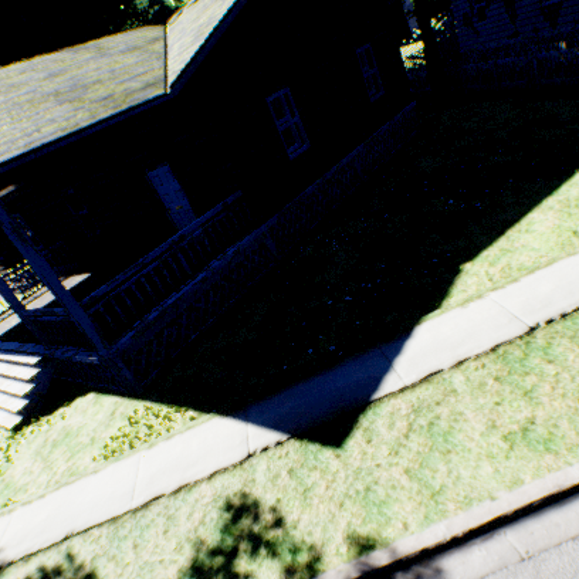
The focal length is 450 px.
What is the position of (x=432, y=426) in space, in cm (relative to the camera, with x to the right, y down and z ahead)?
(161, 157, 497)

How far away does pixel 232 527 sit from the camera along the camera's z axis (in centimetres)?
485

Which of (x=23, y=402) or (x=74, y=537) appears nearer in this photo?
(x=74, y=537)

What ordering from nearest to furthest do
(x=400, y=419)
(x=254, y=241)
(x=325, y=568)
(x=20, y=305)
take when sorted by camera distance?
(x=325, y=568) → (x=400, y=419) → (x=20, y=305) → (x=254, y=241)

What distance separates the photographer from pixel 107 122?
8205mm

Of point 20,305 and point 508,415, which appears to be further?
point 20,305

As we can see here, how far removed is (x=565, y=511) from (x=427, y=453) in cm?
133

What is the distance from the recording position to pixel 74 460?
764cm

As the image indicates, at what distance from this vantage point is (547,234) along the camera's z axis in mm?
7790

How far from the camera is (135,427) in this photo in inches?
305

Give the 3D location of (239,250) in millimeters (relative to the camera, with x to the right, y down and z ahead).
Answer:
(-1178, -846, 10842)

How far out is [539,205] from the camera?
885cm

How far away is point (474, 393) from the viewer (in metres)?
5.15

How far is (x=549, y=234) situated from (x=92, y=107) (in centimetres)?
834

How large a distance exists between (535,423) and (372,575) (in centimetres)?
223

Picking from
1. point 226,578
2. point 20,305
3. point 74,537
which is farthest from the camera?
point 20,305

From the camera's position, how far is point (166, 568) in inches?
185

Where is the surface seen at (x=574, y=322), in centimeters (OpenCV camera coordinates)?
(350, 44, 552)

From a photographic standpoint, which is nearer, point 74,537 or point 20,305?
point 74,537

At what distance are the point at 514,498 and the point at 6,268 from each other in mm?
25337

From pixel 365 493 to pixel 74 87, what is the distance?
32.1ft

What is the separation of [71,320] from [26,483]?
295cm

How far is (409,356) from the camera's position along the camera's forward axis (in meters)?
6.25
